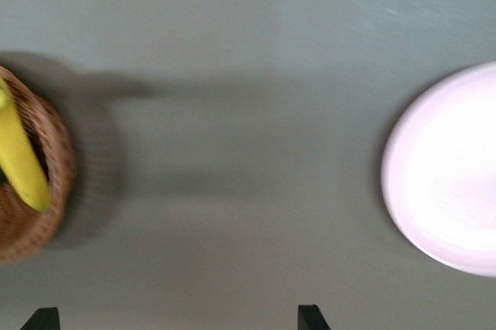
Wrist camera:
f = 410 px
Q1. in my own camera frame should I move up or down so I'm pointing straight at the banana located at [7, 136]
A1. up

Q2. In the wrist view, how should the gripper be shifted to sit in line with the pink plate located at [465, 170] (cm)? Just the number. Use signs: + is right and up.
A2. +25.7, +3.1

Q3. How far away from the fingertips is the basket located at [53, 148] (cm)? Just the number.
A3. 30.4

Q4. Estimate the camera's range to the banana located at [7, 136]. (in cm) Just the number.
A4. 41.4

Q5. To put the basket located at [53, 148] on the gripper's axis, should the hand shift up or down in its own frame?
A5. up

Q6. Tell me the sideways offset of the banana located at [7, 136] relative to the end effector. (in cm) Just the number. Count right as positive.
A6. -19.1

